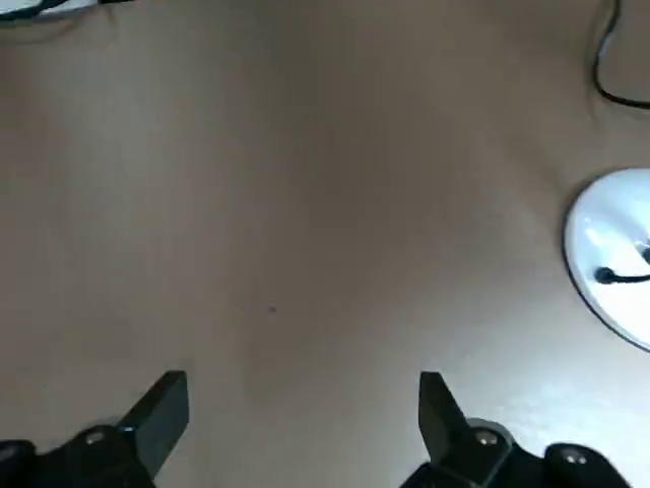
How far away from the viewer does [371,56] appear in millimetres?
337

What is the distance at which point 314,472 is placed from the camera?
9.04 inches

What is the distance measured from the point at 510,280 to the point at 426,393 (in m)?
0.181

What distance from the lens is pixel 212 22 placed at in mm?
336

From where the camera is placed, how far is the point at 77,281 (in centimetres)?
25.6

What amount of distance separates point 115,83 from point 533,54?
0.358 m

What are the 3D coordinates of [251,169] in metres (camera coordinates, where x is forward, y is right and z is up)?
(0.292, -0.056, 0.060)

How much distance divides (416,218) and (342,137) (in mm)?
85

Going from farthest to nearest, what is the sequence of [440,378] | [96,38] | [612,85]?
[612,85]
[96,38]
[440,378]

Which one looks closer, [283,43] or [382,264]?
[382,264]

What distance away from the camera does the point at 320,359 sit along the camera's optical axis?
9.88 inches

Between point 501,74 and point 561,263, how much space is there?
0.173 metres

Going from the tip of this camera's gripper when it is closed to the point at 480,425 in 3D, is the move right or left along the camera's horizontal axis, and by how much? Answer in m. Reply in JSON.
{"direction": "right", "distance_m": 0.048}

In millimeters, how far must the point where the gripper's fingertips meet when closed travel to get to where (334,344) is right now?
100

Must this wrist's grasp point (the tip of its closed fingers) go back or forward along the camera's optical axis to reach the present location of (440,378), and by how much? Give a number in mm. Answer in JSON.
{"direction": "back", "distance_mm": 25}

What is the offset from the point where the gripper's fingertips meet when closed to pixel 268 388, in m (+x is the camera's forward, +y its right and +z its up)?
(0.087, -0.028, -0.035)

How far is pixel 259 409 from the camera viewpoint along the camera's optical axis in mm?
239

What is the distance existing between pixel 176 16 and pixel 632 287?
417 mm

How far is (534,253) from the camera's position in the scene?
284mm

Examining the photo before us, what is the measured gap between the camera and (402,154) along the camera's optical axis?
1.013ft

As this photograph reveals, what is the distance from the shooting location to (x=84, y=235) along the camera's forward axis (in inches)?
10.49

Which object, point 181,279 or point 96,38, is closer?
point 181,279

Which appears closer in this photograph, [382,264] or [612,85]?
[382,264]

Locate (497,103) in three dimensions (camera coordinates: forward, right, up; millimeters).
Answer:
(330, 144, 123)

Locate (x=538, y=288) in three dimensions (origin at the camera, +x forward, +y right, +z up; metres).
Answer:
(0.276, 0.150, -0.027)

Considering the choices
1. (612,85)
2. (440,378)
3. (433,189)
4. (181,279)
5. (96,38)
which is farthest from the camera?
(612,85)

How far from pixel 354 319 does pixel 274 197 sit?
0.341 ft
